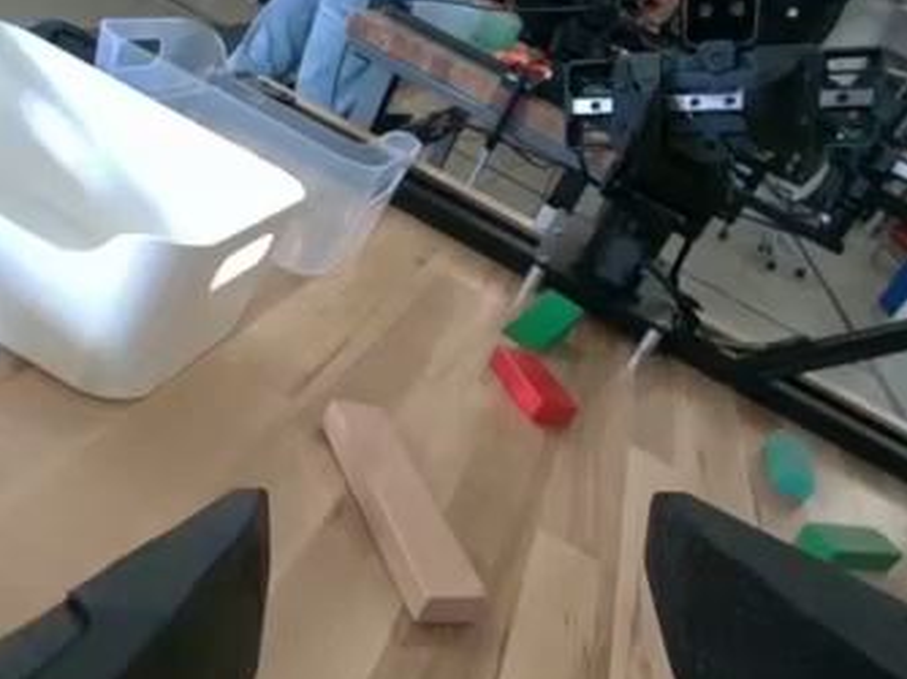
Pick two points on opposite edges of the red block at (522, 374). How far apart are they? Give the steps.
Actual span ~ 6.3 cm
Opposite edges: (501, 347), (562, 424)
Apparent span = sqrt((562 - 501)**2 + (424 - 347)**2) = 98 px
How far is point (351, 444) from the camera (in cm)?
39.1
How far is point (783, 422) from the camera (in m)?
0.704
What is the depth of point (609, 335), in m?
0.703
